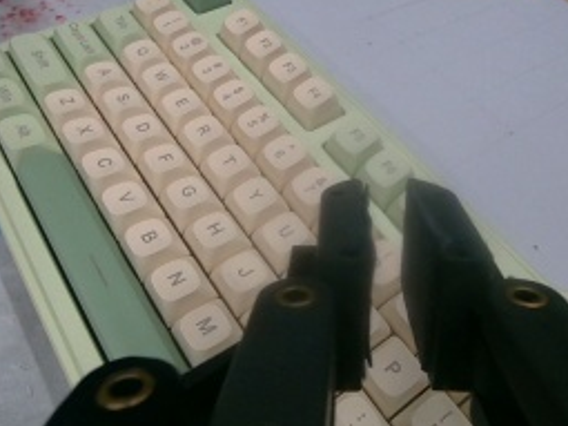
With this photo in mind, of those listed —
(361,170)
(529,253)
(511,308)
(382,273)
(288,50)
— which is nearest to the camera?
(511,308)

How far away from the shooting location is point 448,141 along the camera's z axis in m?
0.240

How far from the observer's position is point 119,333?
14.8 centimetres

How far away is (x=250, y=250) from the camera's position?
165mm

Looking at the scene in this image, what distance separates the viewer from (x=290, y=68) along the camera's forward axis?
8.23 inches

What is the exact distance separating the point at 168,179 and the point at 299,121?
0.190 ft

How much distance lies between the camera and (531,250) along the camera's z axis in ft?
0.664

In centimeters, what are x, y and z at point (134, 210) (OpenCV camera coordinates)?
(-5.0, -0.1, 17.2)

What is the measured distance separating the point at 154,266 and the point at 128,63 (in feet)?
0.342

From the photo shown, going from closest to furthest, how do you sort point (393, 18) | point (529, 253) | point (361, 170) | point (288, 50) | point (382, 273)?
point (382, 273)
point (361, 170)
point (529, 253)
point (288, 50)
point (393, 18)

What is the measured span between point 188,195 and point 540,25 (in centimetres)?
27.5

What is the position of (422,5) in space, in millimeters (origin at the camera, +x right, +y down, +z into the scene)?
(93, -140, 316)

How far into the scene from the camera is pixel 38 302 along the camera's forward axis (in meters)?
0.163

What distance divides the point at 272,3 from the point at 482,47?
0.443 feet

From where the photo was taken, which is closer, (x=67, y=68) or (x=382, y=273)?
(x=382, y=273)

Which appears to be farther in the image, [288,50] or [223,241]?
[288,50]

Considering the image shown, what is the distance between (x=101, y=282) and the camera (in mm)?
157

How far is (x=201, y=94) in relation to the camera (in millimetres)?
212

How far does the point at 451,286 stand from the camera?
0.073 m

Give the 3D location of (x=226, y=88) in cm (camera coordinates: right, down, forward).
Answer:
(-2.3, -5.2, 20.4)

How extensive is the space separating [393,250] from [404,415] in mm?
51

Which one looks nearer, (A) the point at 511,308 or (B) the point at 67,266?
(A) the point at 511,308

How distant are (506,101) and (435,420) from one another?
0.647 ft
